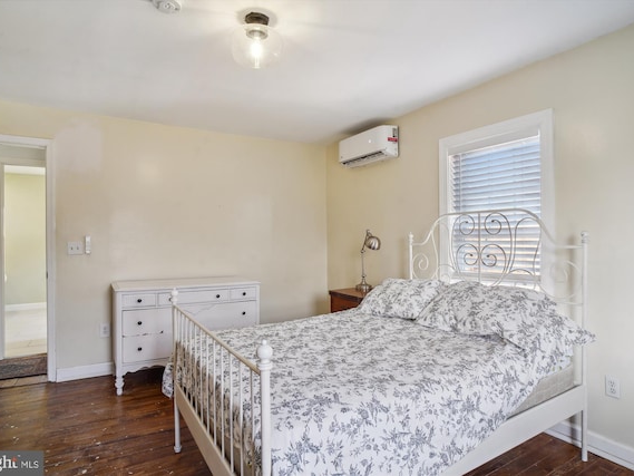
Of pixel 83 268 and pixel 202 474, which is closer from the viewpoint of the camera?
pixel 202 474

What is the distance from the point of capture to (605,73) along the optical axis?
2022 mm

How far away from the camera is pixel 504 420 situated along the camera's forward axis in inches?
64.9

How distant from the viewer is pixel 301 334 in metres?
2.19

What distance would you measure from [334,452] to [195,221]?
2946 mm

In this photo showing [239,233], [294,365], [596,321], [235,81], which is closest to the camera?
[294,365]

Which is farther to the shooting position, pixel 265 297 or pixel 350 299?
pixel 265 297

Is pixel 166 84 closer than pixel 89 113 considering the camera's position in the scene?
Yes

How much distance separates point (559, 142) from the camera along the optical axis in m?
2.21

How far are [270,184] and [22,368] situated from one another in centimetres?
290

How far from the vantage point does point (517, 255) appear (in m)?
2.44

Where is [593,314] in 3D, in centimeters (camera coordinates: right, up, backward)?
(157, -44, -208)

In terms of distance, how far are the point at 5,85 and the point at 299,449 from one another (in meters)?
3.15

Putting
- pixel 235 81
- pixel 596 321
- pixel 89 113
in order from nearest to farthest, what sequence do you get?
pixel 596 321, pixel 235 81, pixel 89 113

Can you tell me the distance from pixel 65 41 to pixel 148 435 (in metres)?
2.33

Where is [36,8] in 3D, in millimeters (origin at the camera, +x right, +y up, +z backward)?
(-1337, 1094, -1792)

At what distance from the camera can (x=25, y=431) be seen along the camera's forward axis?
2340 millimetres

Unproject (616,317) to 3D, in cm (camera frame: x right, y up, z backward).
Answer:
(163, -43, -199)

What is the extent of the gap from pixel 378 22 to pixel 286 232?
2.61 m

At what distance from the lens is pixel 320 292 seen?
14.5 feet

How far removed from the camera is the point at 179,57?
7.40 feet

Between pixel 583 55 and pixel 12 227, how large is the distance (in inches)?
301

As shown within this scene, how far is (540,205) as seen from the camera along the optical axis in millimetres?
2297
